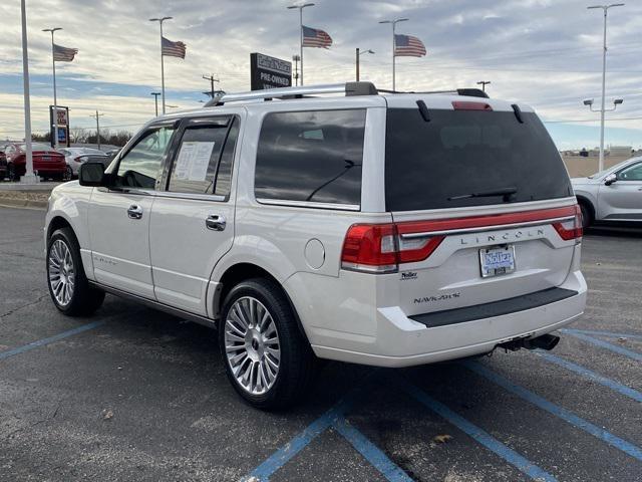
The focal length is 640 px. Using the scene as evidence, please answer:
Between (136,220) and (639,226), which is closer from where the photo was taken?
(136,220)

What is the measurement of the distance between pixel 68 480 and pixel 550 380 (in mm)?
3191

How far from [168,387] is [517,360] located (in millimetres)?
2626

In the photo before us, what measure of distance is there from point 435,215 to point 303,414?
59.1 inches

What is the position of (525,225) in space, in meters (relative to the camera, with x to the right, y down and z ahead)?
(1.22, -0.09, 3.82)

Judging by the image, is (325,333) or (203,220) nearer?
(325,333)

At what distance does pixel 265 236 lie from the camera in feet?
12.6

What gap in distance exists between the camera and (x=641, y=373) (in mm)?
4633

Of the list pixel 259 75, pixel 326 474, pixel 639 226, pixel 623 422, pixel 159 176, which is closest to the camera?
pixel 326 474

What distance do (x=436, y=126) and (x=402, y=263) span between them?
87 centimetres

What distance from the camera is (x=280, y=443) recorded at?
359 centimetres

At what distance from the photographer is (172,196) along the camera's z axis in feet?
15.3

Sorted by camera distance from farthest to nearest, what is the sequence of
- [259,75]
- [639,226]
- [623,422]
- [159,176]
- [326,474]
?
[259,75], [639,226], [159,176], [623,422], [326,474]

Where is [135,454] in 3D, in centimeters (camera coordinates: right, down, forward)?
(-100, 116, 346)

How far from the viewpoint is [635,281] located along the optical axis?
7.90m

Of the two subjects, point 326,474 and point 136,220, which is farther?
point 136,220

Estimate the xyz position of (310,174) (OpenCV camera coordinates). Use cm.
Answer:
(-6, -39, 373)

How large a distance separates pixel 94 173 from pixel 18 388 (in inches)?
72.9

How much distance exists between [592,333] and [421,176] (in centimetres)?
301

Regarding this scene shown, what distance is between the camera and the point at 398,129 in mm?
3502

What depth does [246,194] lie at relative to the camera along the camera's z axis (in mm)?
4059

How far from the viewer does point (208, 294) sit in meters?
4.33

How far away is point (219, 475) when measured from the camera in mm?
3254
